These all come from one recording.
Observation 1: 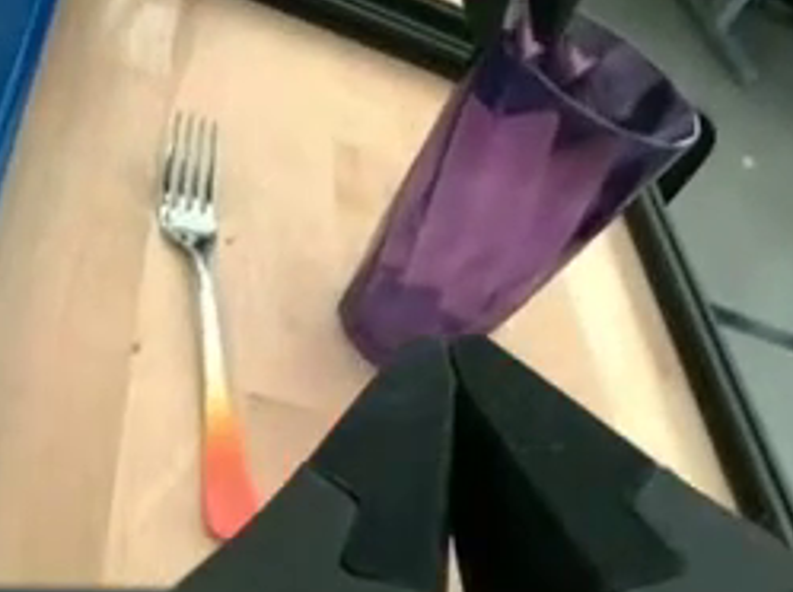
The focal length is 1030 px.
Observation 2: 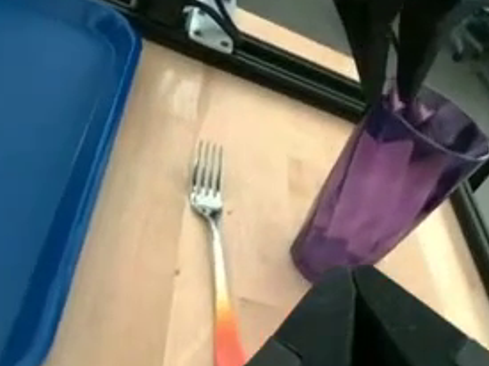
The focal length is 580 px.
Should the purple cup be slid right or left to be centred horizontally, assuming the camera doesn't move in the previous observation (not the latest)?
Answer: left
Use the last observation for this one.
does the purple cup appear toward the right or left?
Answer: right
